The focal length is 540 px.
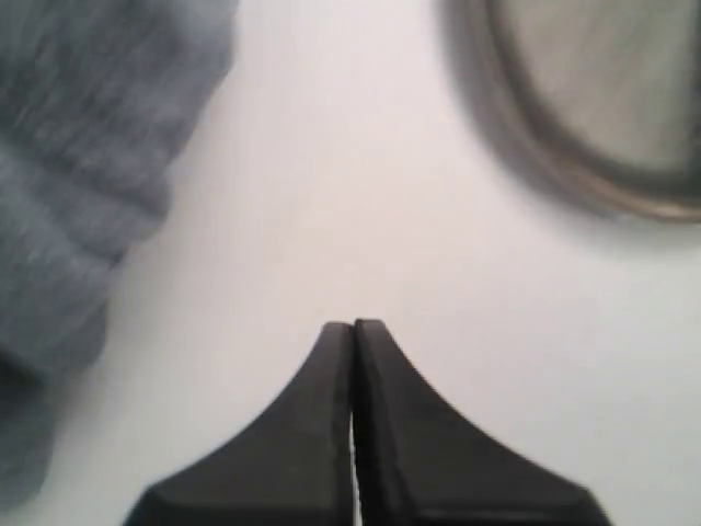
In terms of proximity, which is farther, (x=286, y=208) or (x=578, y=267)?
(x=578, y=267)

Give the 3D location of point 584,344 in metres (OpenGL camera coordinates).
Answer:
(0.117, -0.053, -0.270)

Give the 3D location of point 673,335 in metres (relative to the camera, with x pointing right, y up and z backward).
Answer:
(0.169, -0.050, -0.283)

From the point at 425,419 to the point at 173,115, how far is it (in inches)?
3.66

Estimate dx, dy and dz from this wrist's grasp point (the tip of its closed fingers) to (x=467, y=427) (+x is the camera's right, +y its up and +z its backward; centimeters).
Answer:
(1.4, 0.6, 4.6)

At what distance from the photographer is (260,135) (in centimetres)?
21.9

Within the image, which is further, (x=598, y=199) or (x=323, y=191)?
(x=598, y=199)

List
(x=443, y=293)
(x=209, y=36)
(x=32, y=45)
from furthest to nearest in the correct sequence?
(x=443, y=293), (x=209, y=36), (x=32, y=45)

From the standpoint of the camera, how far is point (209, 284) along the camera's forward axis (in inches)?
8.82

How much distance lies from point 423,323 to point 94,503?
15.8 cm

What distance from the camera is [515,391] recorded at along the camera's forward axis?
0.27m

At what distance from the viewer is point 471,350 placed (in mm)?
257

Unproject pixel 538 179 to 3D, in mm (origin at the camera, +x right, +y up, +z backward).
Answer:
(88, 28, -251)

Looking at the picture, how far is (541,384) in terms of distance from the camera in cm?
26.9

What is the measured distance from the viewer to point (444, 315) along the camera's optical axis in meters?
0.25

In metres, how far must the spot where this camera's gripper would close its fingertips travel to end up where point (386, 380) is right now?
0.03

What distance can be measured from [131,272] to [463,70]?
6.37 inches

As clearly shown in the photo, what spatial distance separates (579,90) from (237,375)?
199 millimetres

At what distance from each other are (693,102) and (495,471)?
26.6cm

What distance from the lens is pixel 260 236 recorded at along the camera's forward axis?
226mm

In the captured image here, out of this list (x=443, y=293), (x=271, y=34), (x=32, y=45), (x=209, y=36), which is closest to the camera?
(x=32, y=45)

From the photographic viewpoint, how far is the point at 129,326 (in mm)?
219

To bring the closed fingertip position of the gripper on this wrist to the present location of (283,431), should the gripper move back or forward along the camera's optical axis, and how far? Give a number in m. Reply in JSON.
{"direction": "back", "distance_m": 0.048}

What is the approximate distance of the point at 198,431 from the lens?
0.761 feet

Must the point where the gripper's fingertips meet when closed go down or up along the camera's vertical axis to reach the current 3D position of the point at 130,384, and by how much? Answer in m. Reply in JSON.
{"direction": "down", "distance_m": 0.028}
